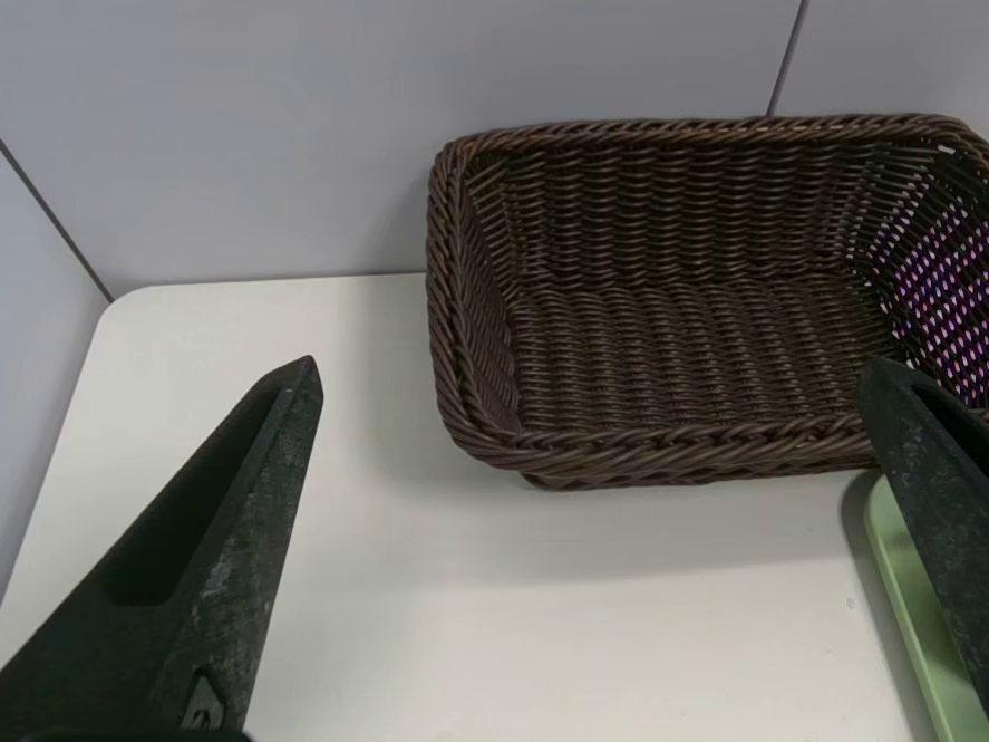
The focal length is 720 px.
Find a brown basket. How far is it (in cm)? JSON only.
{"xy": [746, 302], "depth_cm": 43.7}
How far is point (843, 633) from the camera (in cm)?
33.6
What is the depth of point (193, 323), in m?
0.441
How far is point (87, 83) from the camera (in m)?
0.344
